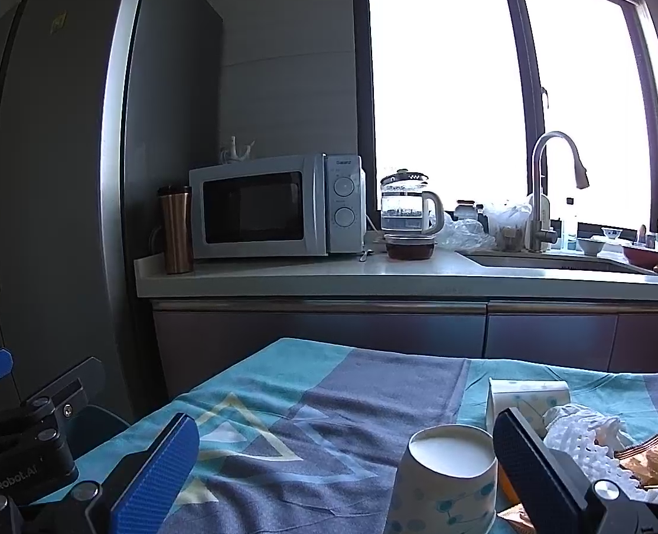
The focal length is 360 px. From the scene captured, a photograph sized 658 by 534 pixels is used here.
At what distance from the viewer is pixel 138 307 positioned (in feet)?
2.49

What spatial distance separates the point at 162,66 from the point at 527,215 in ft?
3.89

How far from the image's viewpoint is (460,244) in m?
1.08

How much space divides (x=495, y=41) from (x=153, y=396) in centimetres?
173.5

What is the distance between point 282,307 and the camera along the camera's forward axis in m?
0.71

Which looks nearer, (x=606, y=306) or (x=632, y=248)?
(x=606, y=306)

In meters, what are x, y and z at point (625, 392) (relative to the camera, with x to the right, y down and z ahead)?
(0.370, 0.142, 0.319)

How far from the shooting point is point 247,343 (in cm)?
73.2

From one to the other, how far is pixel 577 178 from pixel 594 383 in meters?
0.76

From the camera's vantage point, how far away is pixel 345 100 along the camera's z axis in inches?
46.47

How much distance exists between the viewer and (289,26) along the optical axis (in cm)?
114.9

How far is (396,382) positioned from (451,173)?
108.3 centimetres

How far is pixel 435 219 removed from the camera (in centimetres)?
105.2

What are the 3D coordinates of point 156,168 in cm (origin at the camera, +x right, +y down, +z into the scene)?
(-44.3, -26.7, 84.4)

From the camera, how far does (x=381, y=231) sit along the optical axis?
3.761 ft

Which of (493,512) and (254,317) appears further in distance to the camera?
(254,317)

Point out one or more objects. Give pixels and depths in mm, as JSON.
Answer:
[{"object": "upside-down paper cup", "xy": [439, 499], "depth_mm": 153}, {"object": "cloth-covered table", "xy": [282, 526], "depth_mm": 200}]

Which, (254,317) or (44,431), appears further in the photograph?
(254,317)
